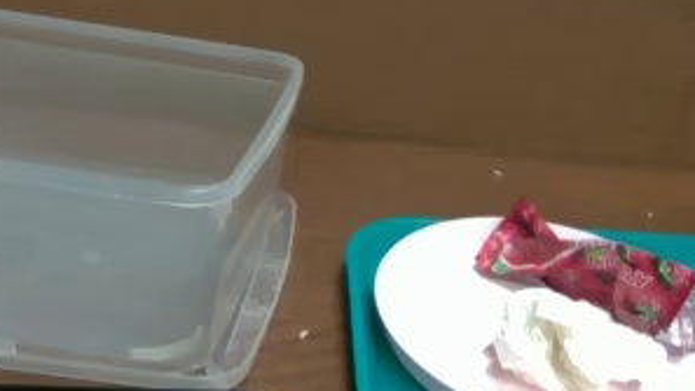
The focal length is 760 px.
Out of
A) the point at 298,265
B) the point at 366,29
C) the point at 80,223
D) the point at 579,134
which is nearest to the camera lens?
the point at 80,223

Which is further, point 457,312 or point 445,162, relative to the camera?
point 445,162

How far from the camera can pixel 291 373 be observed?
35.8 centimetres

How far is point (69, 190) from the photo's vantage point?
29.3cm

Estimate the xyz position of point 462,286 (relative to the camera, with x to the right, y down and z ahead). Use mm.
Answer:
(65, 52, 425)

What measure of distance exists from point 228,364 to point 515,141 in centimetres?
36.1

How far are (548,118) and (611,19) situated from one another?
8.9 cm

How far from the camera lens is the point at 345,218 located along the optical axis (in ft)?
1.624

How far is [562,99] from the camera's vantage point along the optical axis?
0.610 m

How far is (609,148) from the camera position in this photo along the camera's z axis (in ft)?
2.070

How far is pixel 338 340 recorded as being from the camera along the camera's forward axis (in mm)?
384

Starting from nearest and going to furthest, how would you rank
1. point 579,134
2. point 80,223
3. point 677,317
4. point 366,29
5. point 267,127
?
point 80,223
point 267,127
point 677,317
point 366,29
point 579,134

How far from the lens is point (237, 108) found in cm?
45.5

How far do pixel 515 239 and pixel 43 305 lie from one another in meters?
0.257

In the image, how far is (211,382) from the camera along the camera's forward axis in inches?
13.29

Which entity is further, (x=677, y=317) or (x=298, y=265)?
(x=298, y=265)

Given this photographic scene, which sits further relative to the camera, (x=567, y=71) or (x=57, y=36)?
(x=567, y=71)

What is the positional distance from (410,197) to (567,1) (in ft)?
0.643

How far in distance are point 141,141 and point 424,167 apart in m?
0.211

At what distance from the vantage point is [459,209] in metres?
0.523

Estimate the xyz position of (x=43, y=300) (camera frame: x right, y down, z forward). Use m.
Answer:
(-0.130, 0.046, 0.329)

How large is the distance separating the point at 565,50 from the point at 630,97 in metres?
0.071

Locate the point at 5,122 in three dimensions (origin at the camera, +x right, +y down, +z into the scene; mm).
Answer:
(-214, -45, 489)
